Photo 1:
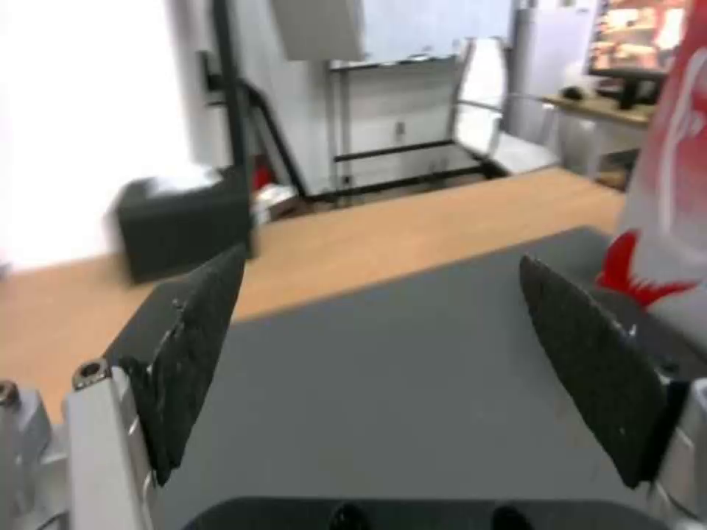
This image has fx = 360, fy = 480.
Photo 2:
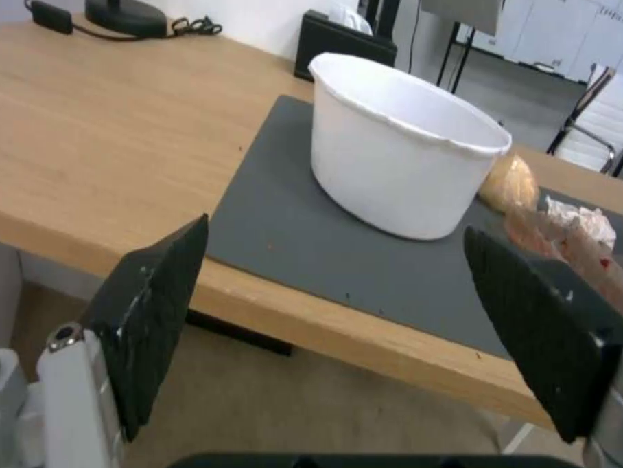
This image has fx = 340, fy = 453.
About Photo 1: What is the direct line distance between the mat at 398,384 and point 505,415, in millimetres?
My estimate is 110mm.
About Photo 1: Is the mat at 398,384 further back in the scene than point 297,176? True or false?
False.
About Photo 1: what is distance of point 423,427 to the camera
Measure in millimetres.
Approximately 353mm.
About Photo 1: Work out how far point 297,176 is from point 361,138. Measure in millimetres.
Straight line: 865mm.
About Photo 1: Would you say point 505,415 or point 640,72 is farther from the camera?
Looks like point 640,72.
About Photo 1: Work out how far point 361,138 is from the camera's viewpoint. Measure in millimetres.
I'd estimate 3062mm.
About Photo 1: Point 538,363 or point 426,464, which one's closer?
I'd say point 426,464.
